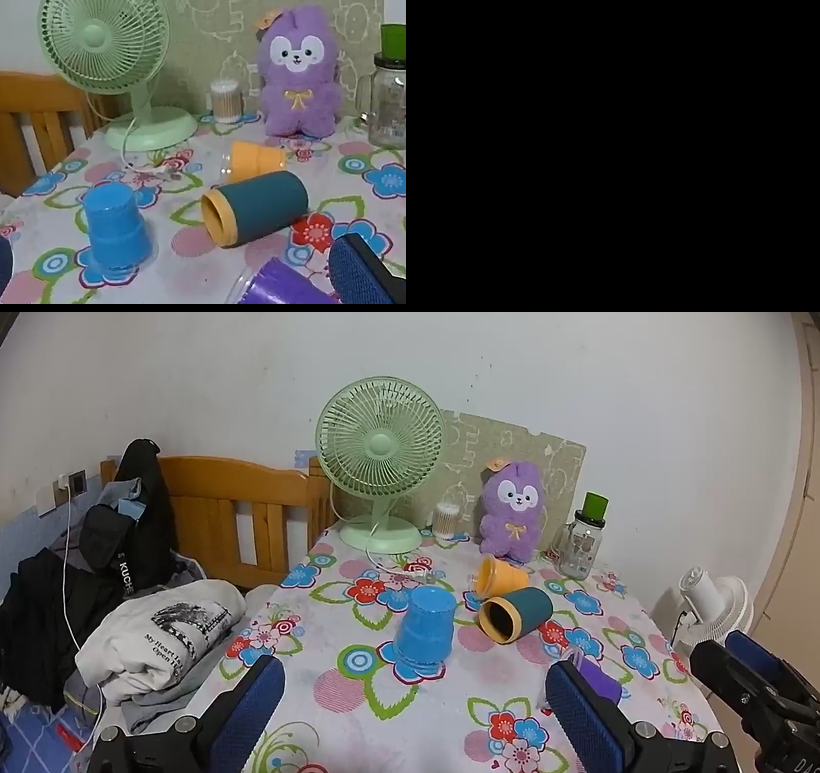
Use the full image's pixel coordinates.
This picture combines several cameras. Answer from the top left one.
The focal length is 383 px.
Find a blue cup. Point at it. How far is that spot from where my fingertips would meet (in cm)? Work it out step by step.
Where the fingertips would meet: at (173, 232), depth ≈ 12.9 cm
Blue cup: at (115, 227), depth ≈ 36.5 cm
Forward = object depth - fingertip depth = 36.5 - 12.9 = 23.6 cm
Right of the fingertips ≈ -5.4 cm
Down from the fingertips ≈ 6.2 cm
Distance = √(forward² + right² + down²) = √(23.6² + (-5.4)² + 6.2²) = 25.0 cm
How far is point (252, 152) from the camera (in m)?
0.463
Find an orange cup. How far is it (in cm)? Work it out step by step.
Location: (255, 160)
Edges: (229, 161), (284, 166)
Apparent size = √((284 - 229)² + (166 - 161)²) = 55 px
Actual size ≈ 6.9 cm
Depth = focal length · actual size / apparent size = 383 · 6.9 / 55 = 48.0 cm
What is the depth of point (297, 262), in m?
0.355
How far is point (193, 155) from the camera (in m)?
0.615
